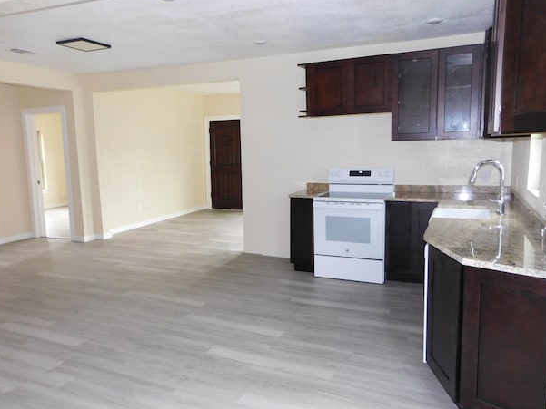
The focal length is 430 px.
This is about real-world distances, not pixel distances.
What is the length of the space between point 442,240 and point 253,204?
3527 millimetres

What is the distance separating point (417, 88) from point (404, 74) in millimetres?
191

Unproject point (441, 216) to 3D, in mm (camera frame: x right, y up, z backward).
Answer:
(1431, -100, -3643)

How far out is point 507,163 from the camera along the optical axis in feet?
14.8

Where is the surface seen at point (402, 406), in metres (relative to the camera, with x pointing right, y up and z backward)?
(0.72, -1.13, -2.38)

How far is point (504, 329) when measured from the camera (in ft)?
6.46

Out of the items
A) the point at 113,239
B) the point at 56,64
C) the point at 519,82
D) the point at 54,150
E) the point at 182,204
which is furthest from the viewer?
the point at 54,150

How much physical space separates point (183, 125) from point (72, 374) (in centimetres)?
686

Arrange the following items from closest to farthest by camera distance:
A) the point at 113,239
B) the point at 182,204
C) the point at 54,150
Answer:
1. the point at 113,239
2. the point at 182,204
3. the point at 54,150

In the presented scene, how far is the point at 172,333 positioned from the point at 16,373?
3.50 ft

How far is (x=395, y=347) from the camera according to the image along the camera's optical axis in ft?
10.0

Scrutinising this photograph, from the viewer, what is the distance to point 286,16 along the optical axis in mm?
3626

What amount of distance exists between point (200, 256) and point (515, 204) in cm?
373

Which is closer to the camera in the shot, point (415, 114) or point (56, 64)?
point (415, 114)

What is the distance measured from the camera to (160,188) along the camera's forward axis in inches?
330

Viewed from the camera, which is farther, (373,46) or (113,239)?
(113,239)

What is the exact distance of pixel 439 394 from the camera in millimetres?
2484

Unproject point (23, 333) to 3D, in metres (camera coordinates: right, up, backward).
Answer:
(-2.03, -1.05, -3.45)

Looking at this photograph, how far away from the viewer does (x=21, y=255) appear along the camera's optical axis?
236 inches

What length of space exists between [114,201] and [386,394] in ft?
19.1

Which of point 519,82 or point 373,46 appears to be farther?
point 373,46

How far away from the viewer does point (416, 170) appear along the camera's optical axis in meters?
4.80

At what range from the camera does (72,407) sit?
2.42 metres
